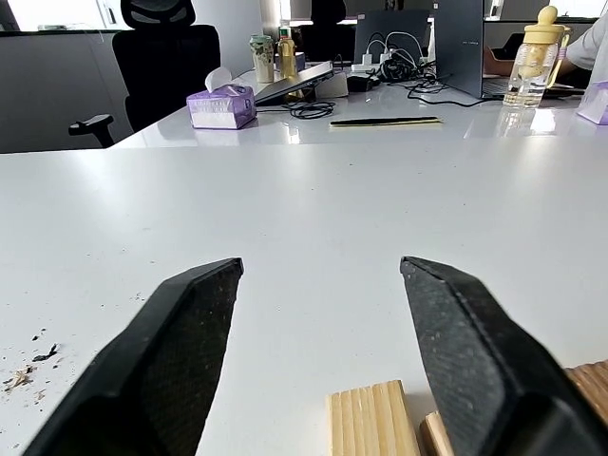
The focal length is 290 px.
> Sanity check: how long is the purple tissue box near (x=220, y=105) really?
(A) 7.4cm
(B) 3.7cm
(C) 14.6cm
C
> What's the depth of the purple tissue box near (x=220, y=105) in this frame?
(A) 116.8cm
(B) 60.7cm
B
